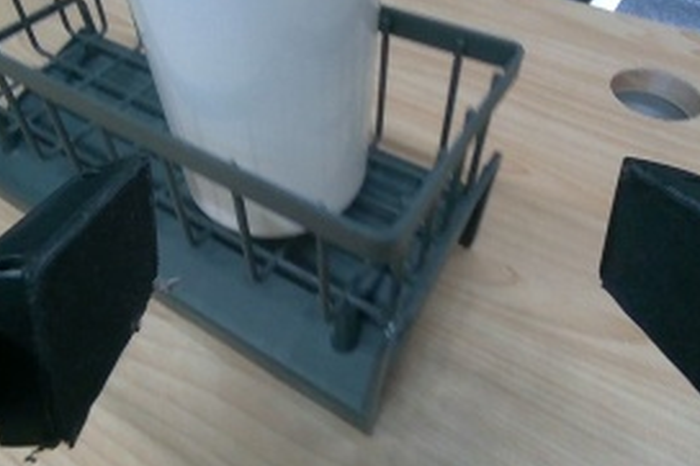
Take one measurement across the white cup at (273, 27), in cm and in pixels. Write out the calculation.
Real span ≈ 6.2 cm
Edge pixels: (136, 16), (374, 36)
Span in the image = √((374 − 136)² + (36 − 16)²) = 239 px
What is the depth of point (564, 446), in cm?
18.6
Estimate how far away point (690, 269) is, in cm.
7.5
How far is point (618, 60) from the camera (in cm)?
34.5
